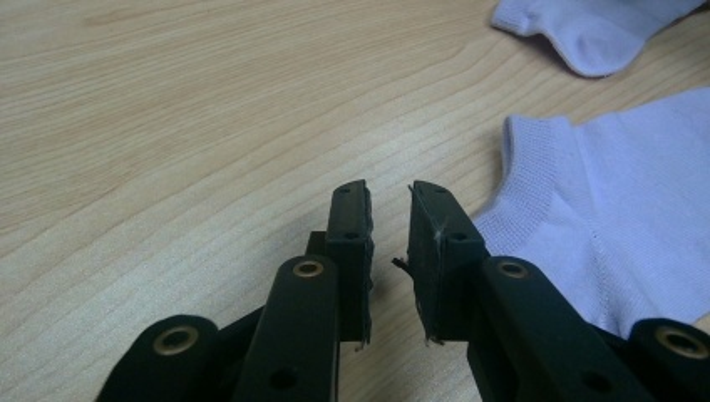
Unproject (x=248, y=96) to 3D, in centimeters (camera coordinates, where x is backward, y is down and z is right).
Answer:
(-15.2, -4.4, -4.5)

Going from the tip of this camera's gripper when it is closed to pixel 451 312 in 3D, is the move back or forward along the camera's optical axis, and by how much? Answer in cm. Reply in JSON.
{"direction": "back", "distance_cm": 3.5}

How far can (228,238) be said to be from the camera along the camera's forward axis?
4.84 inches

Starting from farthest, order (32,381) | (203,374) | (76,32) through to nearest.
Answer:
1. (76,32)
2. (32,381)
3. (203,374)

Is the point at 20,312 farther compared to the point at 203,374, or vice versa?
the point at 20,312

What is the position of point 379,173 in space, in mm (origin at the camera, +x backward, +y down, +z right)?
(-140, -11, 9)

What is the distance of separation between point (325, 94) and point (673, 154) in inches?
5.86

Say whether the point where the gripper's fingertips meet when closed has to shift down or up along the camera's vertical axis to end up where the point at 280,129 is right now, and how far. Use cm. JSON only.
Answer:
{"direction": "up", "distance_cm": 3.6}

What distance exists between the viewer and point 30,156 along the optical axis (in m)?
0.131

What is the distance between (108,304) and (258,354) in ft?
0.280

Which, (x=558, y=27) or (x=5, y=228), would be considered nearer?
(x=5, y=228)

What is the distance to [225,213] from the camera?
0.417 feet

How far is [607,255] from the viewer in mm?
124

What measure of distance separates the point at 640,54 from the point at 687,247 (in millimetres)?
112

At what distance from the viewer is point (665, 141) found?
15.5 cm

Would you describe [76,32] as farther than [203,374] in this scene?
Yes

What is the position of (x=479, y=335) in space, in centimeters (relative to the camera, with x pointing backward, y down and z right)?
(-7.3, 2.7, 2.5)

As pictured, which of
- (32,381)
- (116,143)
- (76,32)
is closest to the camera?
(32,381)

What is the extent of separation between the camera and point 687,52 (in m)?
0.191

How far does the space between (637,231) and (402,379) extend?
102 mm

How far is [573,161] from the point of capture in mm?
136

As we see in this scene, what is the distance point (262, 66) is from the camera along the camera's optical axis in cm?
16.1

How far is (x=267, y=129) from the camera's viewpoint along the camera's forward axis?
5.72 inches

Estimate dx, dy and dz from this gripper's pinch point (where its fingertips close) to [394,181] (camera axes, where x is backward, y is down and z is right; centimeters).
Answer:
(-2.5, -1.5, 0.5)

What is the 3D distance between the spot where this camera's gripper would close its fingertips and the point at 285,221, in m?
0.037

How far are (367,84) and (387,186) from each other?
52 mm

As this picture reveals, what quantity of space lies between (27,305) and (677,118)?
257mm
